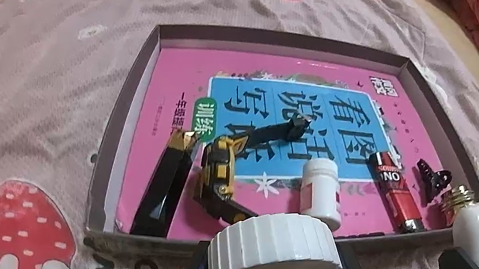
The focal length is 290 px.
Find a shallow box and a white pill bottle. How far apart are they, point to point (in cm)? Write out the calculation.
Shallow box: pixel (119, 135), depth: about 18.6 cm
White pill bottle: pixel (321, 193), depth: about 17.9 cm
Offset in the image plane: about 14.9 cm
Depth offset = 18.6 - 17.9 = 0.7 cm
Distance = sqrt(offset in the image plane^2 + depth offset^2) = sqrt(14.9^2 + 0.7^2) = 14.9 cm
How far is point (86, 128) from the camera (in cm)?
20.1
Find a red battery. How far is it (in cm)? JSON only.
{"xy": [395, 190], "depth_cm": 21.5}
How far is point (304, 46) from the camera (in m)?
0.296
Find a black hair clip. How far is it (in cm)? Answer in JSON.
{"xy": [432, 179], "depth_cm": 22.5}
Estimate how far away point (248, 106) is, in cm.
24.7
